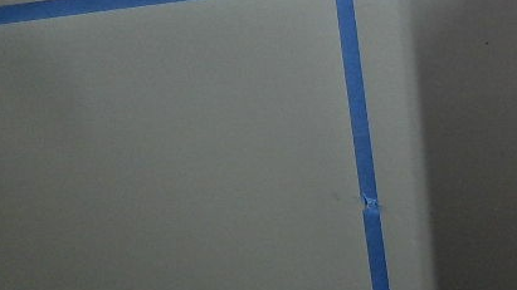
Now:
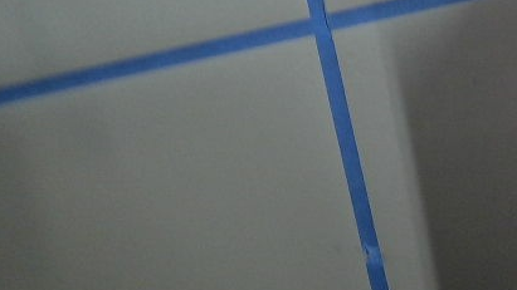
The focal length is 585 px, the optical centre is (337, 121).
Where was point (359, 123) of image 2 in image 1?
[369, 74]
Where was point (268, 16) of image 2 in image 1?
out of view
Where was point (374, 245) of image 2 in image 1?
[373, 195]
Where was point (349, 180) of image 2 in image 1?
[354, 129]
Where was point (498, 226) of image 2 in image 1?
[495, 187]
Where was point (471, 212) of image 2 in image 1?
[470, 171]
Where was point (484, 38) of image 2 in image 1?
[500, 1]
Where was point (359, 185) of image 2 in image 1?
[363, 135]
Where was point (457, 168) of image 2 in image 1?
[461, 127]
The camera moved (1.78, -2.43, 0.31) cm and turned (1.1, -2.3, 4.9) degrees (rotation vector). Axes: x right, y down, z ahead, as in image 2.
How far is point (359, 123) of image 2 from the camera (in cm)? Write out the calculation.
Same point in image 1: (369, 74)
Lens distortion: small
With the camera's turn undone = (369, 74) rotated by (-1.1, 2.3, -4.9) degrees = (389, 82)
Disparity in y = 82 - 123 = -41 px
Pixels from centre = 82 - 121 = -39 px
Depth = (focal length * move down - pixels from centre * move ahead) / disparity = (585 * (-2.43) - (-39) * 0.31) / (-41) = (-1421.55 - (-12.09)) / (-41) = -1409.46 / (-41) = 34.4 cm
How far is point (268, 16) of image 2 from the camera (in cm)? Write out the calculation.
Same point in image 1: out of view, so can't triangulate
Estimated depth ~ 33.3 cm
